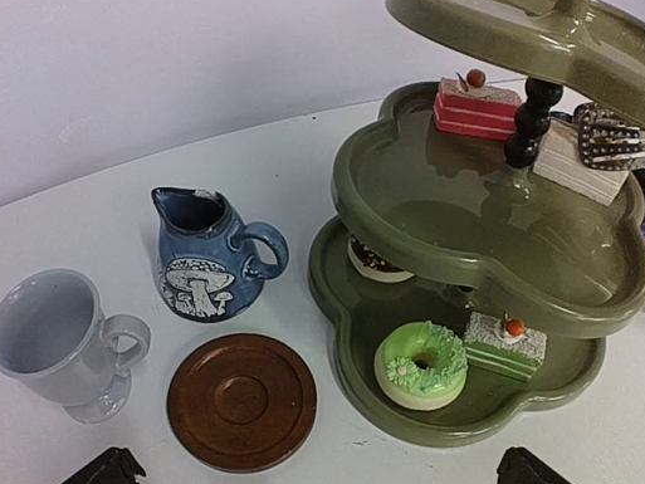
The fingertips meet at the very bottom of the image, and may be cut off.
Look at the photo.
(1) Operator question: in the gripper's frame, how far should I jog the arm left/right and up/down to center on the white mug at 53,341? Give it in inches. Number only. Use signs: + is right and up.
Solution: -7.8, -3.3
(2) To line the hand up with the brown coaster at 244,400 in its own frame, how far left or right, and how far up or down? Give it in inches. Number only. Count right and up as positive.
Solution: -2.1, -5.2
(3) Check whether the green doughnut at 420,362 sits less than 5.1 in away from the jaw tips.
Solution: no
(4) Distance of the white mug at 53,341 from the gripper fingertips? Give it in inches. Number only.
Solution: 10.5
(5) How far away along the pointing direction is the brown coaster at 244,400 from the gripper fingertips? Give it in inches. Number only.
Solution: 6.4
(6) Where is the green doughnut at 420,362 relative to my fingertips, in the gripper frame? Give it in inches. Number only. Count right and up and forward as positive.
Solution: 2.9, -4.3, 7.0
